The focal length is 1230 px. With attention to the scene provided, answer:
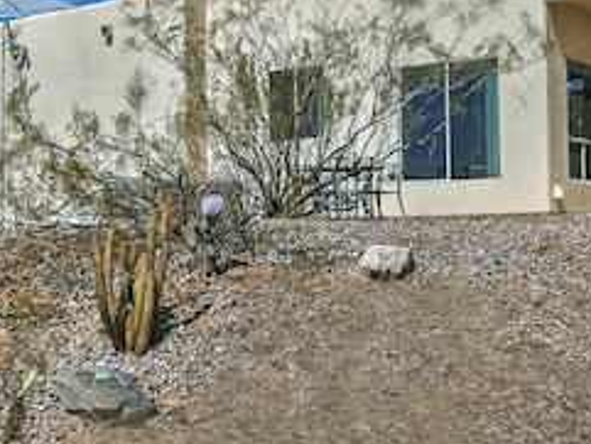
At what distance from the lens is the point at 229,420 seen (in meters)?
6.48

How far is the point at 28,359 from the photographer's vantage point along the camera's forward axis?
24.7 feet

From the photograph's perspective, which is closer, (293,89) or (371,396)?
(371,396)

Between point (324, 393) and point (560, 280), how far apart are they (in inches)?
101

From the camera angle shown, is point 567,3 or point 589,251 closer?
point 589,251

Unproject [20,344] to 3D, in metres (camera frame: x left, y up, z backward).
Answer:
(1.72, -0.77, -7.79)

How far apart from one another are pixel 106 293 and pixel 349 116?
770 centimetres

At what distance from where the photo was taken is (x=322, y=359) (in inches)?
285

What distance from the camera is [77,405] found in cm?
653

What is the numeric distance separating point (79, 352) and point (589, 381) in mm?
3094

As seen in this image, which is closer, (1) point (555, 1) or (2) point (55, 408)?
(2) point (55, 408)

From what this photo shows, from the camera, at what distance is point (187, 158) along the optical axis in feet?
45.5

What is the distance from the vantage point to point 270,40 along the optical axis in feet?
52.8

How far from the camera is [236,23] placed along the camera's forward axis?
16321 mm

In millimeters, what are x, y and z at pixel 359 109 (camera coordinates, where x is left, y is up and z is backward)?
(-777, 1373, -14849)

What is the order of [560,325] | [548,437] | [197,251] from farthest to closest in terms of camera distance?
[197,251], [560,325], [548,437]

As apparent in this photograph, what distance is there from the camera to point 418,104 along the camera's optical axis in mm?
15573

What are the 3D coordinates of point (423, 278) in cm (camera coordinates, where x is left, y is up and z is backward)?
(-92, -40, -880)

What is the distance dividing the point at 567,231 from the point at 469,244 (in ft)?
3.20

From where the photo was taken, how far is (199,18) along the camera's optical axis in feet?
55.4

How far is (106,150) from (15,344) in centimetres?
578

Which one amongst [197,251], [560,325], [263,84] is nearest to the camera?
[560,325]

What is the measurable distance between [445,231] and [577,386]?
12.3 feet
